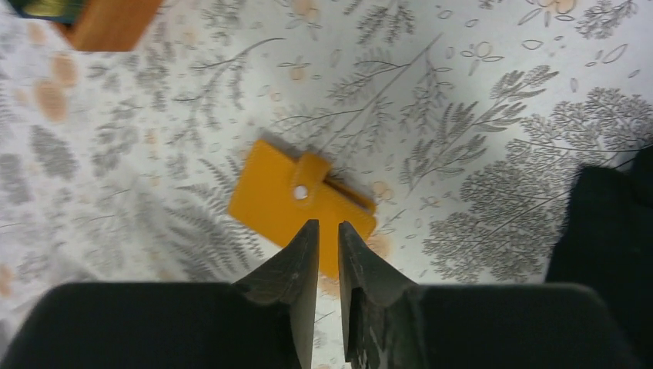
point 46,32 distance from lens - 28.6 centimetres
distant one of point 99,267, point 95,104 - Point 99,267
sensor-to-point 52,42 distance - 28.7 centimetres
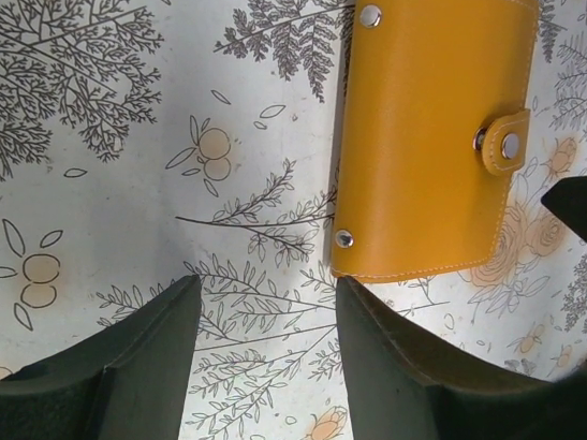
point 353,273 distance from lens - 16.6 centimetres
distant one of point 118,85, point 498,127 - Point 498,127
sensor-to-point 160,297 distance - 12.0 centimetres
